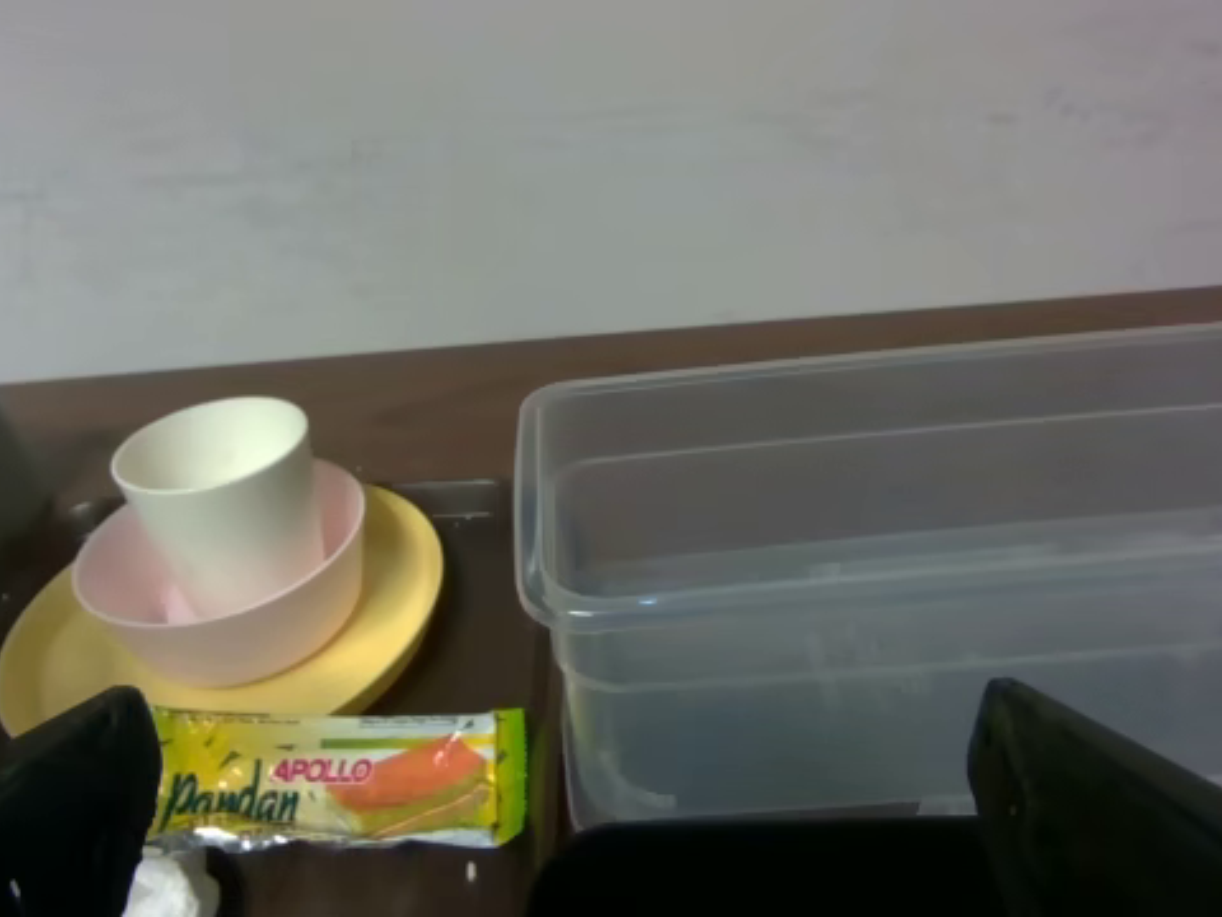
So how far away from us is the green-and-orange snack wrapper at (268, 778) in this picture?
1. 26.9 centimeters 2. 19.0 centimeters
1
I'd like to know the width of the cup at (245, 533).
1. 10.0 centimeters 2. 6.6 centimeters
2
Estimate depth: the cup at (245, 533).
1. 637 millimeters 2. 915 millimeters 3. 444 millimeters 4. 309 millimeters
4
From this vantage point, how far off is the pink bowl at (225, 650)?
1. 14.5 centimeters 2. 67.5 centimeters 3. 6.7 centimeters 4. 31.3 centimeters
4
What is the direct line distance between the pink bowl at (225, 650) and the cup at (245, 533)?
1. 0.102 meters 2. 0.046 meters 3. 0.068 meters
2
